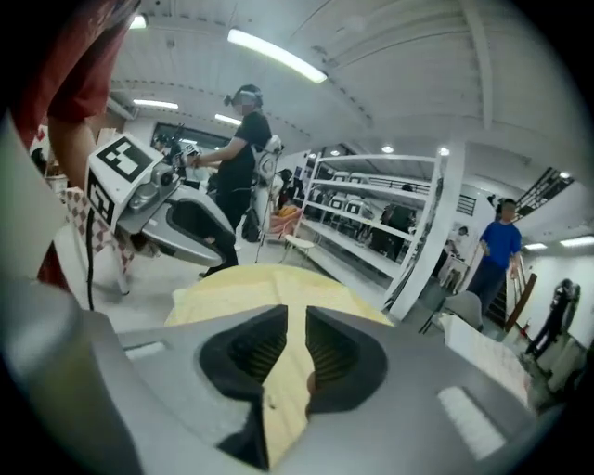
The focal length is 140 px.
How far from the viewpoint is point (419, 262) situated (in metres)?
1.394

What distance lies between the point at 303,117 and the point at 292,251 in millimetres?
3071

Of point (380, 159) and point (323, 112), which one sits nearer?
point (380, 159)

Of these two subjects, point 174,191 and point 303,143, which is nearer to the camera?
point 174,191

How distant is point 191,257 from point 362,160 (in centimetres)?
227.7

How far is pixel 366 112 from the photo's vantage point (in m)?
1.877

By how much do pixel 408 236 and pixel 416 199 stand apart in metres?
0.434

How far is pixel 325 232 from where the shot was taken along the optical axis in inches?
90.54

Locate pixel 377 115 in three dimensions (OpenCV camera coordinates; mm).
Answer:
(1437, -2181, 1839)

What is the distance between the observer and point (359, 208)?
6.244 ft

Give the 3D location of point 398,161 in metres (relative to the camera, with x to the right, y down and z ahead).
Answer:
(1.260, -0.928, 1.395)

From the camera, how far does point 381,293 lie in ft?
5.690

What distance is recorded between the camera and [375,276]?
2.111 metres

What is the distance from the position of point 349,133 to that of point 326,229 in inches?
88.68

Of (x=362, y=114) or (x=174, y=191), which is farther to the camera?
(x=362, y=114)

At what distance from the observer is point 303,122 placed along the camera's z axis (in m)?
2.865

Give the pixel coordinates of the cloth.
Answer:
(242, 284)

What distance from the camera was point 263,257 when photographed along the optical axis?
7.424ft
